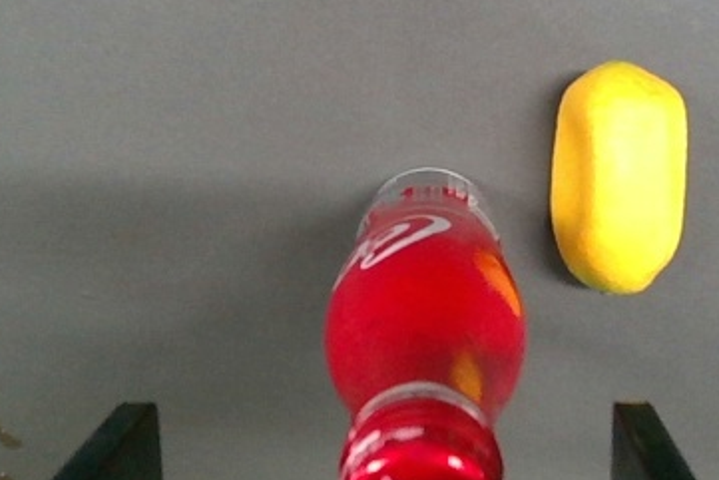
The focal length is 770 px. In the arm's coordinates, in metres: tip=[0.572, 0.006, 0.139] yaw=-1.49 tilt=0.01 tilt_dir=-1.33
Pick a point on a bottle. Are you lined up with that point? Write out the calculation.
Bottle: pixel (427, 331)
Where the gripper would land: (377, 417)
Offset right in the picture ≈ 0.010 m
Offset up in the picture ≈ 0.015 m
Picture right, in the arm's axes = (cos(yaw), sin(yaw)) = (cos(-1.49), sin(-1.49)) = (0.081, -0.997)
Picture up, in the arm's axes = (-sin(yaw), cos(yaw)) = (0.997, 0.081)
Move = offset right × picture right + offset up × picture up = 0.010 × (0.081, -0.997) + 0.015 × (0.997, 0.081) = (0.016, -0.009) m
Goal = tip + move = (0.572, 0.006) + (0.016, -0.009) = (0.588, -0.003) m
Distance to move = √(0.016² + (-0.009)²) = 0.018 m
Lined up (within 0.02 m)? 0.018 < 0.02, so yes
